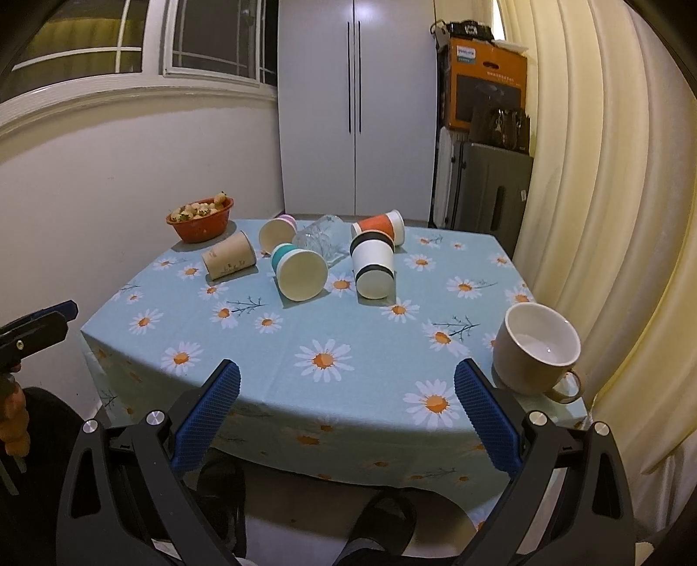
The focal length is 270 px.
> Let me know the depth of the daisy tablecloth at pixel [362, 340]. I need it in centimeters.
Around 32.3 centimeters.
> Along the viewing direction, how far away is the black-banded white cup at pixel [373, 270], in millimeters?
Maybe 360 millimeters.
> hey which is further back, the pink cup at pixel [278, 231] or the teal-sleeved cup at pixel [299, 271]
It's the pink cup.
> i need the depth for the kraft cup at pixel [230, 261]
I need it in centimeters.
Somewhere near 43.1 centimeters.
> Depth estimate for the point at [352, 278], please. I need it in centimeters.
The depth is 44.0 centimeters.
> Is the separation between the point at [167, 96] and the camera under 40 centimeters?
no
